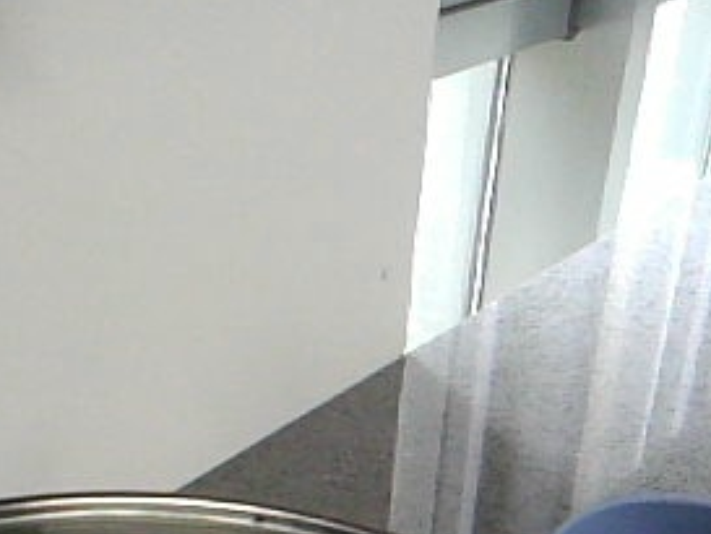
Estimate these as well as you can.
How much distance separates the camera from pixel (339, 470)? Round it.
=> Roughly 71 cm.
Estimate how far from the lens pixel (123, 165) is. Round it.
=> Roughly 57 cm.
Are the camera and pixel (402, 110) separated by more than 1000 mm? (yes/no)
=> No.
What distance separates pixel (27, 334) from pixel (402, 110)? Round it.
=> Roughly 30 cm.
